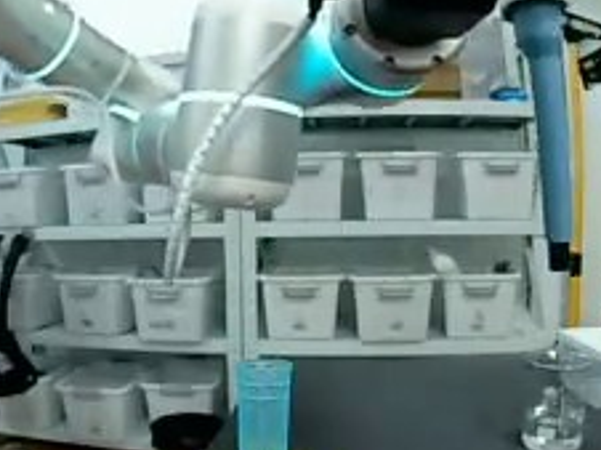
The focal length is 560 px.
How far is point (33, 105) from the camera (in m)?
2.135
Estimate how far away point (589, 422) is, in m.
0.489
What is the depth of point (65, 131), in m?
2.095
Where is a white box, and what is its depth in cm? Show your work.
Position in the image: (394, 304)
Opposite edges: (357, 308), (429, 308)
Apparent span = 429 - 357 = 72 px
Physical span ≈ 24.8 cm
Depth = focal length × physical span / apparent span = 560 × 24.8 / 72 = 192.9 cm
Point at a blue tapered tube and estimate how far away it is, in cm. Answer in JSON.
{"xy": [535, 17], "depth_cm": 15.5}
